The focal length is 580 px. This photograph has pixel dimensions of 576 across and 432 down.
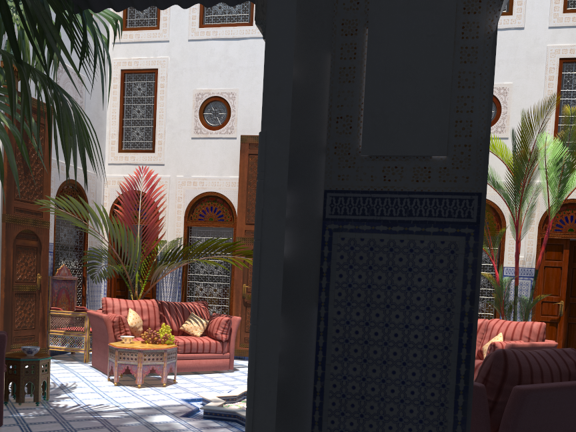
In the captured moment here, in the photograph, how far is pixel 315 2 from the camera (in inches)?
77.0

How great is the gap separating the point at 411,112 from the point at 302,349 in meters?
0.80

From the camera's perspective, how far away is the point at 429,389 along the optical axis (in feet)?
5.61

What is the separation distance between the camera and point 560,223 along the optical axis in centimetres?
602

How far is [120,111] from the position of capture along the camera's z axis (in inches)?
287

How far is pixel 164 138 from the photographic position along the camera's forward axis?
712 centimetres

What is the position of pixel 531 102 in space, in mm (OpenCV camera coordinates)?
(2503, -1148, 6227)

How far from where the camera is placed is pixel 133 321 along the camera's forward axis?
532cm

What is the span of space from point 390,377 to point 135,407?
2.64 m

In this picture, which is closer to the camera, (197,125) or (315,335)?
(315,335)

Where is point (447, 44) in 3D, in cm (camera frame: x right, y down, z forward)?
(47, -50, 182)

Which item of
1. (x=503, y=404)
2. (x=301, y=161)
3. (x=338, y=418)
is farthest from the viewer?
(x=503, y=404)

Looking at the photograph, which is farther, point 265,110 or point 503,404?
point 503,404

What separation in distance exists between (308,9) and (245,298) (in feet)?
16.1

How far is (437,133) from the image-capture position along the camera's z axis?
1.80 m

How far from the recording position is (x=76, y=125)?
111 inches

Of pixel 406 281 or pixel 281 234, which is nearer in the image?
pixel 281 234

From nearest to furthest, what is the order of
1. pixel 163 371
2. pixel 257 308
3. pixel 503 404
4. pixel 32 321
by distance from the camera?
pixel 257 308 → pixel 503 404 → pixel 163 371 → pixel 32 321

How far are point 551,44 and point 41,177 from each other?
5272mm

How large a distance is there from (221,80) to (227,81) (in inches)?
3.0

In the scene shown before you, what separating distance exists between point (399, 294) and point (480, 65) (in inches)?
27.9

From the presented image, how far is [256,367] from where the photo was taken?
5.09 ft

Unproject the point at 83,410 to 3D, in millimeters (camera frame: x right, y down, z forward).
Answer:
(-1350, 1266, 3709)
